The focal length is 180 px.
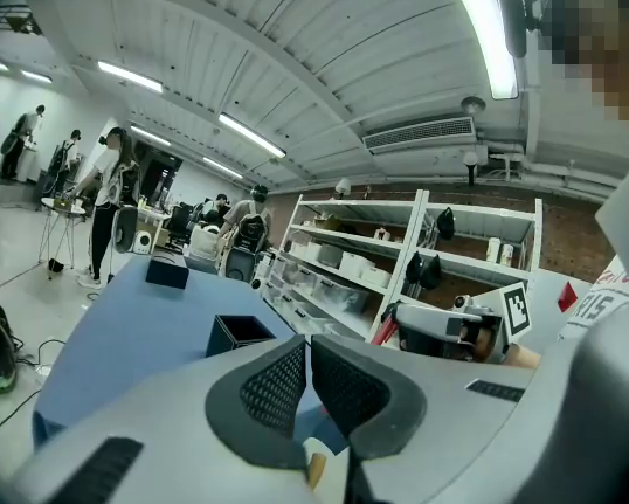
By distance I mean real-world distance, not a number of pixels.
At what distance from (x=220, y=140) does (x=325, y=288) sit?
4.21m

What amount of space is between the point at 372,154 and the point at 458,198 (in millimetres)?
1202

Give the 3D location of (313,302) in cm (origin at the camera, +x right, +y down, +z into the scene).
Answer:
(-0.4, 57.9, 198.2)

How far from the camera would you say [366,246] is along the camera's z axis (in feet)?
6.73

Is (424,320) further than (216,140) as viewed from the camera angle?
No

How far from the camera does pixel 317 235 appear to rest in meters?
2.73

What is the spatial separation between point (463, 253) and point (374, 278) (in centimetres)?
103.7

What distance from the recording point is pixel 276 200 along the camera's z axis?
5.02m

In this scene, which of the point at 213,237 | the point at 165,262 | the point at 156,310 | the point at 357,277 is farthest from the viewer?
the point at 213,237

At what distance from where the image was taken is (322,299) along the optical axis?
1937 millimetres

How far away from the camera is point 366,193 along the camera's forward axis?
6.800 ft

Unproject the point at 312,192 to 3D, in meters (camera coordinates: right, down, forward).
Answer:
(-0.034, -1.374, 3.928)

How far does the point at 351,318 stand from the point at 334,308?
0.20m

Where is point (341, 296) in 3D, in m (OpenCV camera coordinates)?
(0.288, 0.465, 1.807)

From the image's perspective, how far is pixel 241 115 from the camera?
2.41 meters

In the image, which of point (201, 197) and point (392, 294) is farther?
point (201, 197)

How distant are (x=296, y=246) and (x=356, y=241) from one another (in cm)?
92.0

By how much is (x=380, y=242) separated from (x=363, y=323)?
85.0 centimetres

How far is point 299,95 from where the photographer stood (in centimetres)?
175.4

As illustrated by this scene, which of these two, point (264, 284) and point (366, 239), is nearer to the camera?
point (366, 239)

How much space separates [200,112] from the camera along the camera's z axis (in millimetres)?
2254

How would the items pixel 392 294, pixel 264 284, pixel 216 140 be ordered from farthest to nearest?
pixel 216 140, pixel 264 284, pixel 392 294

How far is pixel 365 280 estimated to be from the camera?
1.65m
